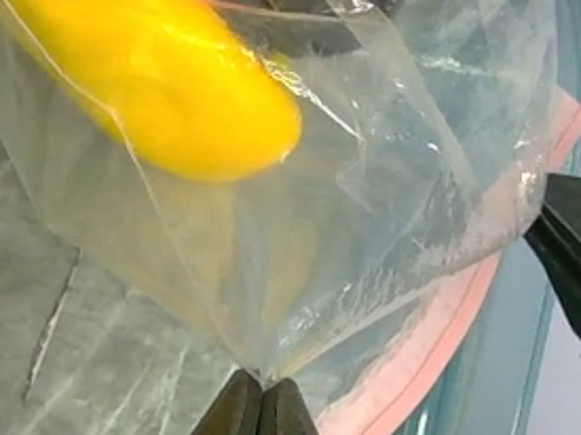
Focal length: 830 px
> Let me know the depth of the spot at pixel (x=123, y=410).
28.7 cm.
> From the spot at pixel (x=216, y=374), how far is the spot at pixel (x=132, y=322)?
7.0 cm.
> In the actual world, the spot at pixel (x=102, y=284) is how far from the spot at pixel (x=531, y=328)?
40.8 cm.
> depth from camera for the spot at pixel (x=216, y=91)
18.2 cm.
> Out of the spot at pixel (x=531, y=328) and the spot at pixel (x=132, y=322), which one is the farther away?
The spot at pixel (x=531, y=328).
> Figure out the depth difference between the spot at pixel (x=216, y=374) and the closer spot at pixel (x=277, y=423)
23.0 cm.
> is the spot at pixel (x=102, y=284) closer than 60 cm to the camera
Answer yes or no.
Yes.
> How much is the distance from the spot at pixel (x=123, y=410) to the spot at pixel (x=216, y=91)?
14.8 cm.
